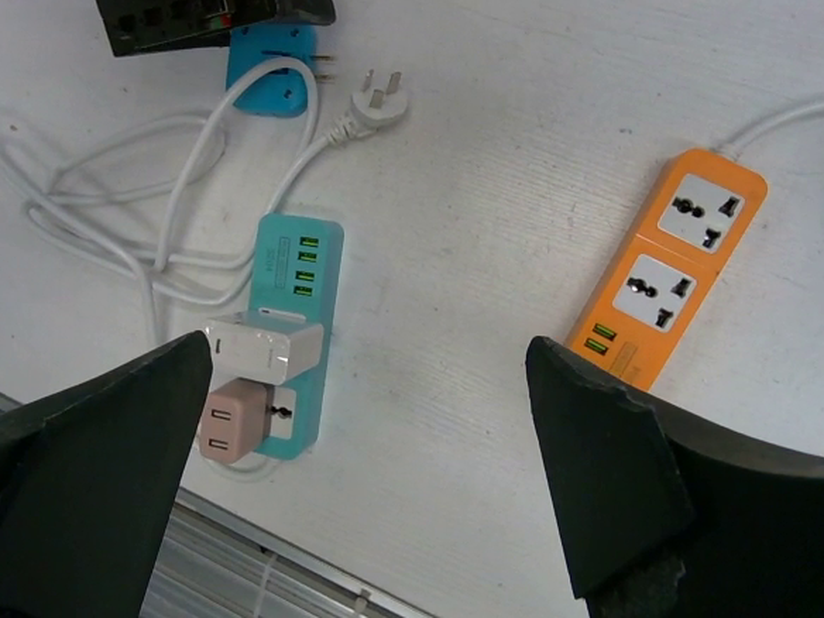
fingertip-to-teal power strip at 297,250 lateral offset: left: 5.4 cm
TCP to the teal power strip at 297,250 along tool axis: 16.0 cm
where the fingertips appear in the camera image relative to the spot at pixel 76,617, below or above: above
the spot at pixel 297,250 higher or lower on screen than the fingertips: higher
